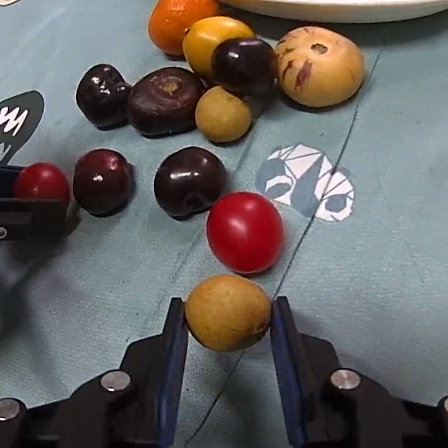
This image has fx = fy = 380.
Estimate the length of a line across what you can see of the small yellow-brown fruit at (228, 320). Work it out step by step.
Real span ≈ 2.6 cm
Endpoints: (228, 274), (228, 352)
Span in pixels = 352 - 274 = 78 px
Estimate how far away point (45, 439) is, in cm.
6.2
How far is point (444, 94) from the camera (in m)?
0.17
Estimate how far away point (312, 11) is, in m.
0.18
